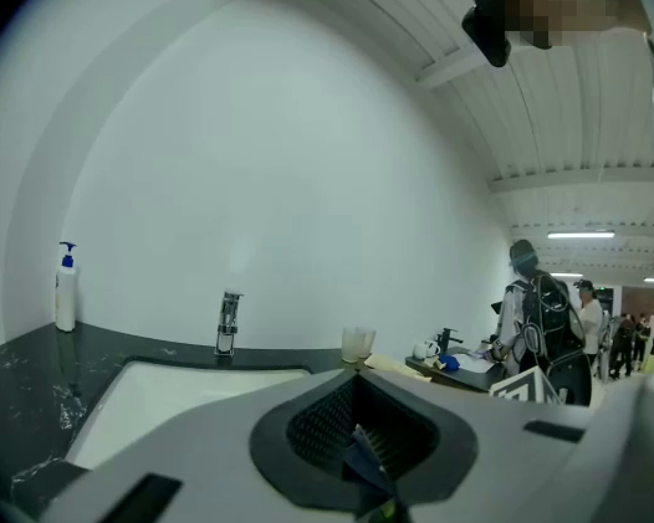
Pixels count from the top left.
Question: Which is farther out, the faucet or the surface at (x=367, y=350)? If it isn't there, say "None".
Answer: The surface at (x=367, y=350).

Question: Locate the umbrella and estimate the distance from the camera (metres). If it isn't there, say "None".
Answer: None

